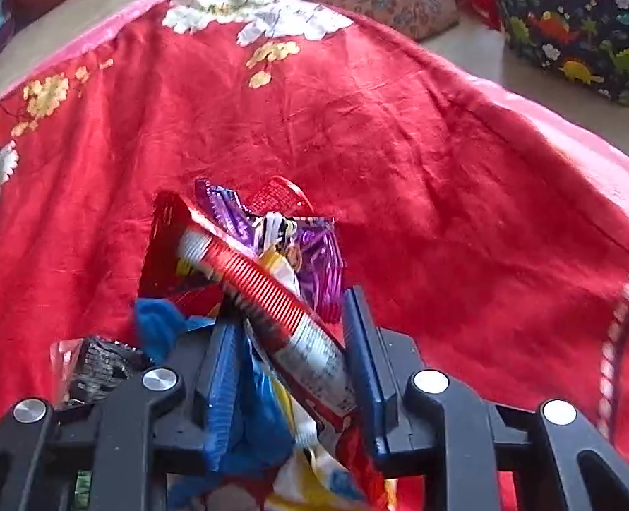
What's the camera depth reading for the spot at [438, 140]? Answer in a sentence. It's about 20.8 centimeters away.
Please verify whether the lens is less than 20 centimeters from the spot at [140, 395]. Yes.
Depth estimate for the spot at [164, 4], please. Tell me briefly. 45.7 centimeters from the camera.
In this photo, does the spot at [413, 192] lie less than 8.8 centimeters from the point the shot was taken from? No.
